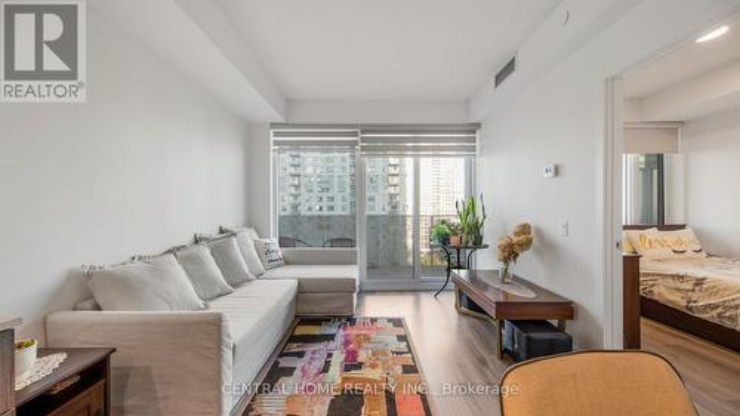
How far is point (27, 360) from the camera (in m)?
1.38
